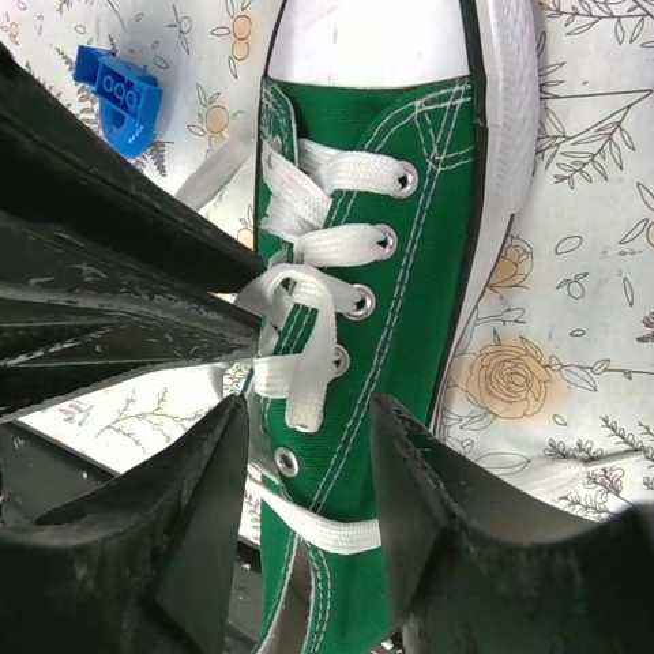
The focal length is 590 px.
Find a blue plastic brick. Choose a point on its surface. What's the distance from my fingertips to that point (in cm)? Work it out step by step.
Where the fingertips would meet: at (307, 406), depth ≈ 14.9 cm
Blue plastic brick: at (126, 89), depth ≈ 24.7 cm
Ahead = object depth − fingertip depth = 24.7 − 14.9 = 9.8 cm
Right of the fingertips ≈ -7.7 cm
Down from the fingertips ≈ -12.1 cm
Total distance = √(ahead² + right² + down²) = √(9.8² + (-7.7)² + (-12.1)²) = 17.4 cm
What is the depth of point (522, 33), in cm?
15.5
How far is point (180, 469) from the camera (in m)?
0.094
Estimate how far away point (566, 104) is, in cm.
17.1
